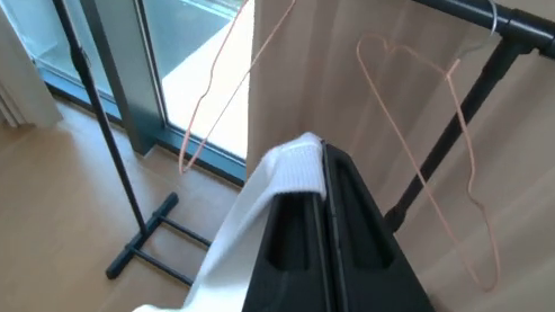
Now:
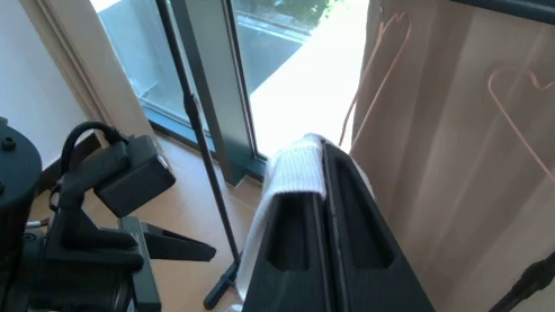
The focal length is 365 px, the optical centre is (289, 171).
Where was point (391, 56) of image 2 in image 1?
[279, 22]
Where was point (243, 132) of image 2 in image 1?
[152, 100]
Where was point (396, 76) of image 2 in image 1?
[285, 41]
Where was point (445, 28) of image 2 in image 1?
out of view
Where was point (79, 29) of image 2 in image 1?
out of view
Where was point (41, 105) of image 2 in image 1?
out of view
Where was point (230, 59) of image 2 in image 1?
[134, 20]
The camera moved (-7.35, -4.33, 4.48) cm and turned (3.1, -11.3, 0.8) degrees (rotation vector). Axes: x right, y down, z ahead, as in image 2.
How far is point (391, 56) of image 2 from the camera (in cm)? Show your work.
In image 1: (279, 22)
Lens distortion: small
Without the rotation = (279, 22) rotated by (-3.1, 11.3, -0.8) degrees = (349, 42)
Shift in x = 349 − 391 = -42 px
Pixels from centre = 349 − 289 = 60 px
Depth = (focal length × move right − pixels from centre × move ahead) / shift = (365 × (-7.35) − 60 × 4.48) / (-42) = (-2682.75 − 268.8) / (-42) = -2951.55 / (-42) = 70.3 cm
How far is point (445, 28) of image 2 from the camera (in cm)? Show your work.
In image 1: out of view, so can't triangulate
Estimated depth ≈ 58.6 cm
